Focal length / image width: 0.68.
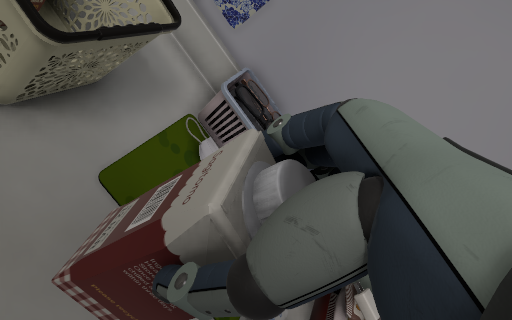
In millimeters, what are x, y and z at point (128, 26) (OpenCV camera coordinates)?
(-117, -122, 322)

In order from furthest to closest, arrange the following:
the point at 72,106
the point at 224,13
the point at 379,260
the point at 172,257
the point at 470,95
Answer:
the point at 224,13 > the point at 470,95 > the point at 72,106 > the point at 172,257 > the point at 379,260

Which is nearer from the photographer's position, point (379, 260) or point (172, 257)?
point (379, 260)

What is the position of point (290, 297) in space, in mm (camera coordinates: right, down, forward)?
(8, 34, 86)

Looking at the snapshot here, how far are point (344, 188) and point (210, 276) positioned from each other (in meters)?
0.050

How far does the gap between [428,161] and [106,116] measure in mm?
436

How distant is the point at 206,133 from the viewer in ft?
1.897

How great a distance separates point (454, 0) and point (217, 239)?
51.9 cm

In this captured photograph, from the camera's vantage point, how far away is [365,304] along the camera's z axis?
22.03 inches

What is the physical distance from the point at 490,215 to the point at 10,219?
369 mm

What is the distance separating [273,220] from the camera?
0.089 metres

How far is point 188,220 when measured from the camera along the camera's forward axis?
0.381ft

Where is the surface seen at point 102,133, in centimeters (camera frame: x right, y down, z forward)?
(-18.7, -3.2, 42.8)

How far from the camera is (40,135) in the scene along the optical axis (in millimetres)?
369

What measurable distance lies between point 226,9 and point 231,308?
569mm

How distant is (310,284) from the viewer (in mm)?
83

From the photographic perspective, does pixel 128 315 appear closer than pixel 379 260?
No

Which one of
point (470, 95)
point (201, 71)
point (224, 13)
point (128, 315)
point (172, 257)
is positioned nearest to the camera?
point (172, 257)

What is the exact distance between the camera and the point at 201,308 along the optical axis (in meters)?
0.106

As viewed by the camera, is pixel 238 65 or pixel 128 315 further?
pixel 238 65

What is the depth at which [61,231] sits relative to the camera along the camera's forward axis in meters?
0.345

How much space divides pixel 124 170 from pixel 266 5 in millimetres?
342

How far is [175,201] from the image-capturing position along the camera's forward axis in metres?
0.134
